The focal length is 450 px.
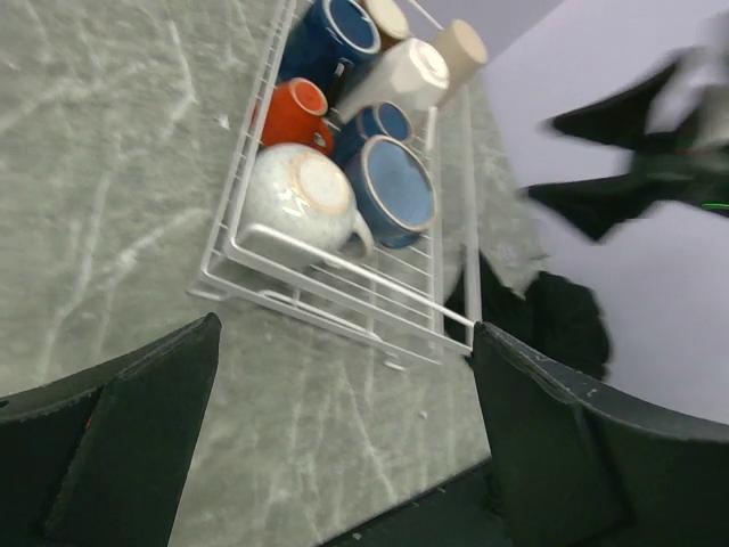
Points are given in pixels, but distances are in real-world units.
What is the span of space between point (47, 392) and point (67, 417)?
1.6 cm

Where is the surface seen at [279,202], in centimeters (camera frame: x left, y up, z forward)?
(5.9, 5.3, 31.8)

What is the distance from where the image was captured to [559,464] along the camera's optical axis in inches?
3.22

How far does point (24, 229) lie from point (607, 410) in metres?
0.382

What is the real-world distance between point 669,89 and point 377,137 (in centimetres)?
23.2

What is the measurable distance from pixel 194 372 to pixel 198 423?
18 mm

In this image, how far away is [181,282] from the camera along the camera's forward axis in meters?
0.381

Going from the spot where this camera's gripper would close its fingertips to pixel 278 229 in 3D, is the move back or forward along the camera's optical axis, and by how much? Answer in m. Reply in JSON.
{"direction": "forward", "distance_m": 0.172}

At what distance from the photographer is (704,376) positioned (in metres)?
0.679

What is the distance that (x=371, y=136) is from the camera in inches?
16.96

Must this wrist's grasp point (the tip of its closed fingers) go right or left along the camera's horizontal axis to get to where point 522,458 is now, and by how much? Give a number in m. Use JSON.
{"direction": "right", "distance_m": 0.042}

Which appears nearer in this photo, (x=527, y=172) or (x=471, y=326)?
(x=471, y=326)

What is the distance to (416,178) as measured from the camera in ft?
1.405

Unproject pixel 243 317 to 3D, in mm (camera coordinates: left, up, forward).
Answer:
(109, -37, 406)

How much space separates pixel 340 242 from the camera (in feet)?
1.145

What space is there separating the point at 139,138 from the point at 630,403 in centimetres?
43.4

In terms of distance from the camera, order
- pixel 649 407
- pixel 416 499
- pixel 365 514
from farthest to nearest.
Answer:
pixel 416 499 > pixel 365 514 > pixel 649 407

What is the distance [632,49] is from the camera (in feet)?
2.423

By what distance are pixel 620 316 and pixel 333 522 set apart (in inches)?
24.29

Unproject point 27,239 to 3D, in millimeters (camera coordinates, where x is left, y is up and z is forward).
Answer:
(243, 27, 320)

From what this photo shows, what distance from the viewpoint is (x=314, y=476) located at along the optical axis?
396 millimetres

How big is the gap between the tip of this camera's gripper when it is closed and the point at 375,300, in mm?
367

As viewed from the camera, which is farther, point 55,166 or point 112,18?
point 112,18

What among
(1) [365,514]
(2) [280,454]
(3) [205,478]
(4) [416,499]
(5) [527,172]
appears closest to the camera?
(3) [205,478]

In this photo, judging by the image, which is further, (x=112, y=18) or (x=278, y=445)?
(x=112, y=18)

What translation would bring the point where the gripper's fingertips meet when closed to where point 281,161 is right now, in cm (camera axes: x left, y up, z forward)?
(5.4, 10.3, 18.0)

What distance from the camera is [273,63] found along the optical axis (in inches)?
15.48
